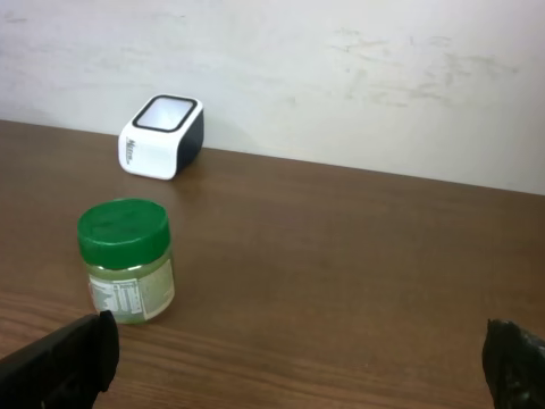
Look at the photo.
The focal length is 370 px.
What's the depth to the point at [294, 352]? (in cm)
Maybe 29.1 cm.
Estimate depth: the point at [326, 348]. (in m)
I'd say 0.296 m.
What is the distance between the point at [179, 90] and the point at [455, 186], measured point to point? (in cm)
That's roughly 47.6 cm.
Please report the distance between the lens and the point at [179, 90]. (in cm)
Around 60.9 cm.
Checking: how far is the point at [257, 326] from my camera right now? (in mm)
Approximately 313 mm.
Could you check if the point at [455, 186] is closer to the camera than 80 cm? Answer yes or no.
yes
